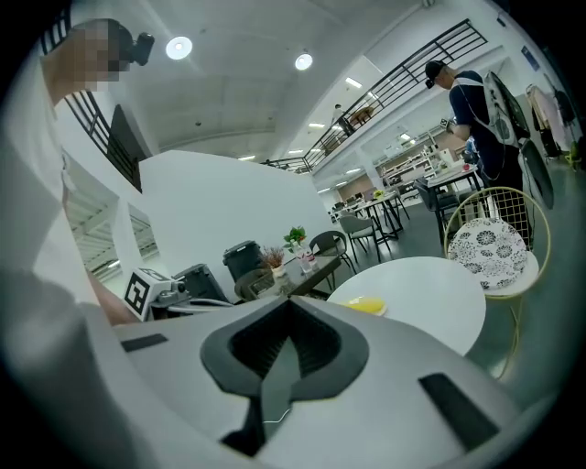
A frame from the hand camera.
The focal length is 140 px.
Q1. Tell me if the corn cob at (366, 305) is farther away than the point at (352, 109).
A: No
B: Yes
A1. A

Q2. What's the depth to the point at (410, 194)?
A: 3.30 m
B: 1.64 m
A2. A

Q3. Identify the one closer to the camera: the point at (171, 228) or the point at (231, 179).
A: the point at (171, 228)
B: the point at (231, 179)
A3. A

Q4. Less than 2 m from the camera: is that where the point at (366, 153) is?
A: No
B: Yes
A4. A

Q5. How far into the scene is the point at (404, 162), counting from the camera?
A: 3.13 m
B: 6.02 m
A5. A

